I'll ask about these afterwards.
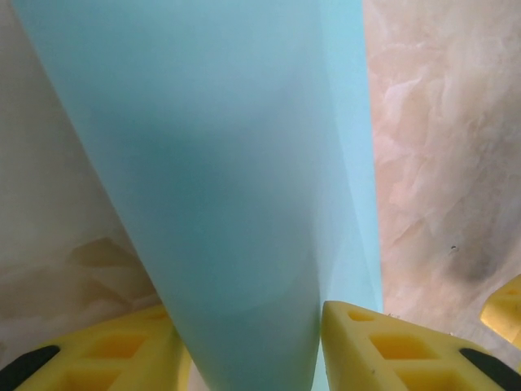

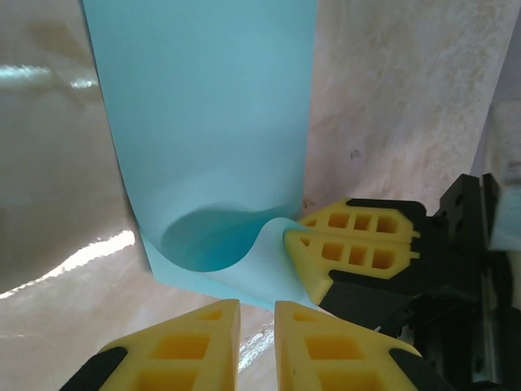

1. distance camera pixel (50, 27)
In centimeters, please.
7.7
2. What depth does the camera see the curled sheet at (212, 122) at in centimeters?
12.1
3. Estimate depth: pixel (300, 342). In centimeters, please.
6.6
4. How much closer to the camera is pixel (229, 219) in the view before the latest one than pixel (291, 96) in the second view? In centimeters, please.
6.3
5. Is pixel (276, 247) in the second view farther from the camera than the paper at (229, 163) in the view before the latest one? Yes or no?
yes
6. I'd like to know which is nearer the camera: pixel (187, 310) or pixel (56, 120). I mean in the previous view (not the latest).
pixel (56, 120)
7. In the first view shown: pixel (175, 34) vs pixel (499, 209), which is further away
pixel (499, 209)
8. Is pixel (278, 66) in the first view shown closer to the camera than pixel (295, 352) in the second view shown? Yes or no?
no
